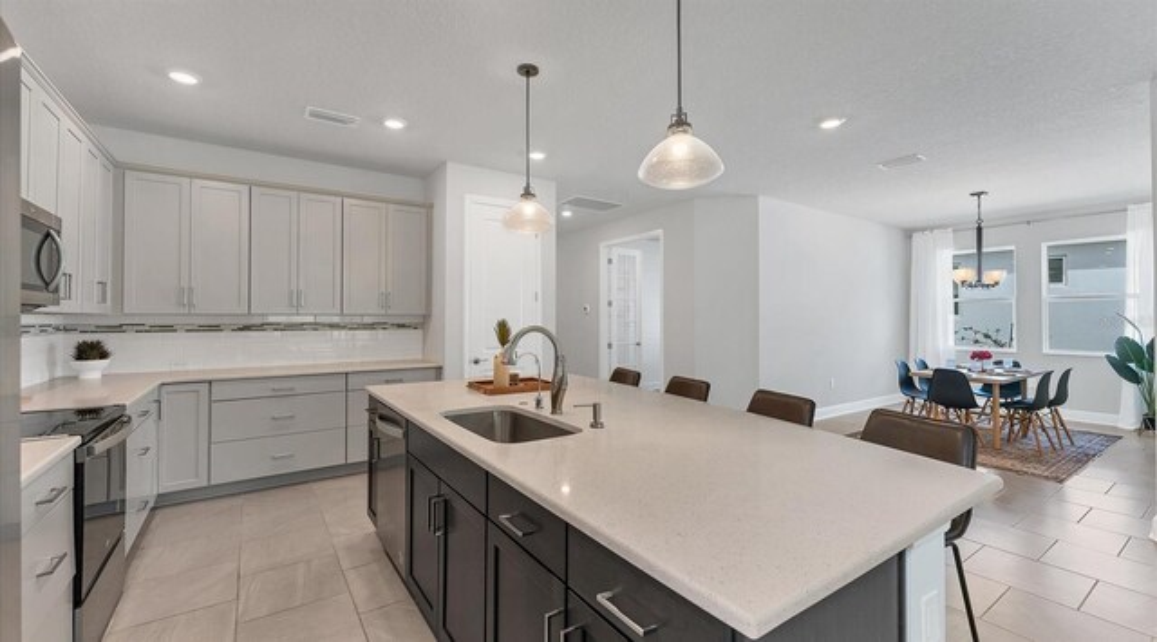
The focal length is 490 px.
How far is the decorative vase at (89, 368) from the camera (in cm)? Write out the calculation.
Edges: (71, 364), (110, 363)
True size: about 24.8 cm
Size in pixels = sqrt((110 - 71)^2 + (364 - 363)^2) = 39 px
Depth = focal length * true size / size in pixels = 490 * 24.8 / 39 = 311.6 cm
